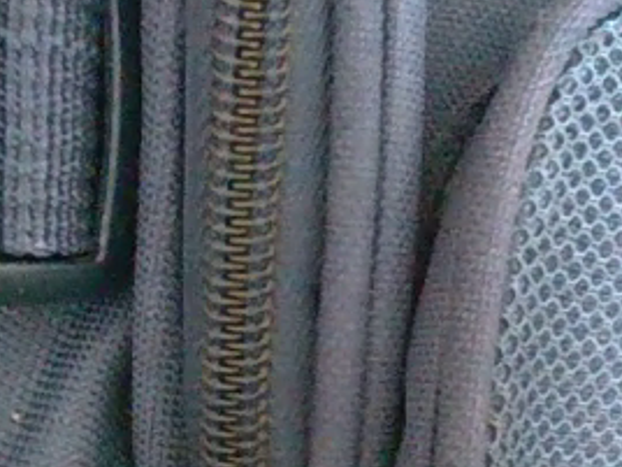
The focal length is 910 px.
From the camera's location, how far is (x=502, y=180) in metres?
0.089

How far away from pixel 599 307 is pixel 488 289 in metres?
0.014

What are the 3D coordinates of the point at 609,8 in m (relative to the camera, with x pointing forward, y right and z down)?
(0.093, 0.030, -0.023)

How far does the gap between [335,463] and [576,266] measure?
32mm

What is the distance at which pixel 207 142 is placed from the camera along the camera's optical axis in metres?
0.088

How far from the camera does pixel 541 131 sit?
0.301 ft

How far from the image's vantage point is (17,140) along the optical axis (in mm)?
87

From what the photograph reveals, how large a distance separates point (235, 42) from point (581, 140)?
0.035 m

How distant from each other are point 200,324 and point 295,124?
0.070 ft

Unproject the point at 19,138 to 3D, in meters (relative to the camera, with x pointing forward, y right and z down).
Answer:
(0.087, -0.027, -0.008)

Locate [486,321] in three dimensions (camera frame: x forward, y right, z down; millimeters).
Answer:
(88, 17, 9)

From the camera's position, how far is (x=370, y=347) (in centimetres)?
9.1

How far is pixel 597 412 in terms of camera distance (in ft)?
0.307

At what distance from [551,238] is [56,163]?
0.049m

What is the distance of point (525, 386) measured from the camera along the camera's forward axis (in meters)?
0.092

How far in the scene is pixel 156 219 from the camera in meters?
0.092

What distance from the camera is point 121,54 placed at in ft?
0.302
